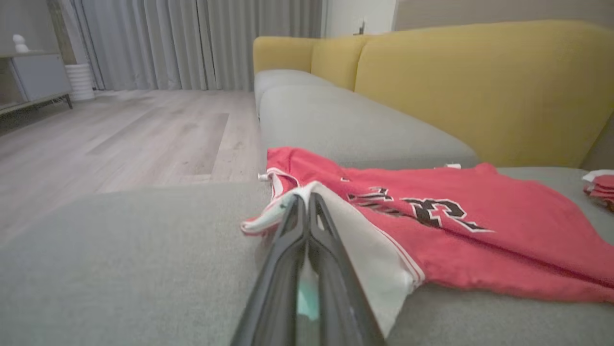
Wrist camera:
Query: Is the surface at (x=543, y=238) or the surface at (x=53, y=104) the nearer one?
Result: The surface at (x=543, y=238) sits closer.
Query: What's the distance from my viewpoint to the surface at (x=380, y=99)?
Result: It's 1.22 m away.
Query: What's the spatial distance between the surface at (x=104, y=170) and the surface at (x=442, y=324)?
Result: ~1.44 m
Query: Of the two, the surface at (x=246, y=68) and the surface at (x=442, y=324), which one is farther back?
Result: I think the surface at (x=246, y=68).
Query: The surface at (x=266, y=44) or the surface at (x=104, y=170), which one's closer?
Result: The surface at (x=104, y=170), it seems.
